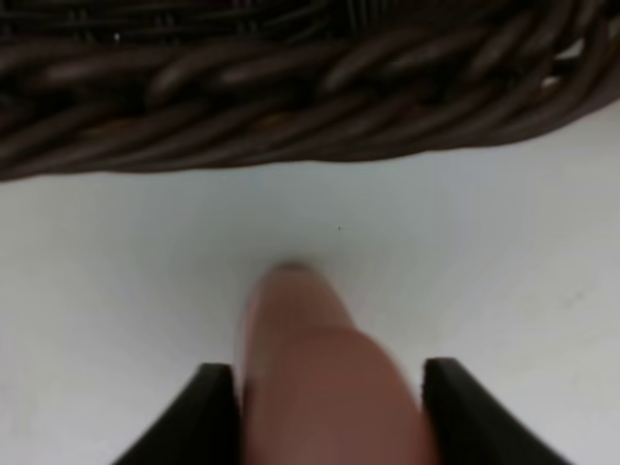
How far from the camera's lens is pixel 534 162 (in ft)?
0.506

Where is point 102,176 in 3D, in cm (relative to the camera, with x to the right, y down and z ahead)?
(-4.8, -1.2, 13.9)

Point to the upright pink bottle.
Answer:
[320, 387]

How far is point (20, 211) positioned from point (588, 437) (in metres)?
0.156

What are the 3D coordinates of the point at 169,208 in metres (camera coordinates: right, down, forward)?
(-0.034, -0.005, 0.142)

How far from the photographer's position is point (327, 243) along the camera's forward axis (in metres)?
0.148

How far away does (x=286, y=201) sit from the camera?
5.75 inches

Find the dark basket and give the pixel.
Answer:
[292, 107]

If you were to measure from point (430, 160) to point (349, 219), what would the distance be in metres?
0.026

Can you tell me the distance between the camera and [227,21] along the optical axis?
5.78 inches

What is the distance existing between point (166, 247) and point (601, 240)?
0.371 ft

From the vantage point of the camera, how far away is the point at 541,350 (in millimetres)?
157

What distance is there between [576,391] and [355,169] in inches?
3.33

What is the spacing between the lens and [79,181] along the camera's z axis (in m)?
0.138

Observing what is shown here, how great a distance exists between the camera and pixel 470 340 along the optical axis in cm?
15.4

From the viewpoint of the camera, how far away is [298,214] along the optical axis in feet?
0.481
